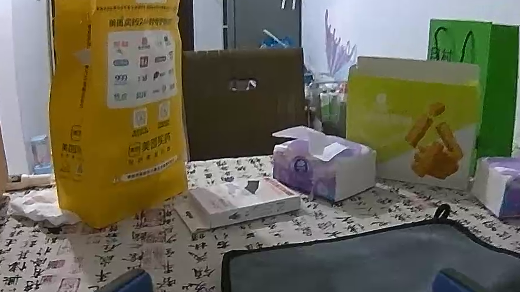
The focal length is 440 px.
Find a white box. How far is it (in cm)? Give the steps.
Position in the image: (238, 201)
Endpoints: (178, 212), (293, 191)
Apparent span = √((293 - 178)² + (212 - 191)²) = 117 px
Real span ≈ 16.0 cm
Depth = focal length · real span / apparent span = 440 · 16.0 / 117 = 60.2 cm
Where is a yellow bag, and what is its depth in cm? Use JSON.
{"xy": [118, 126], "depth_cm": 50.9}
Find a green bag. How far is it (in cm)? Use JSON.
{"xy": [484, 44], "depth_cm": 66.2}
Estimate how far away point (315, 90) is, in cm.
218.8
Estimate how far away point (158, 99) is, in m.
0.546
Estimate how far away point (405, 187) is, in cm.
67.5
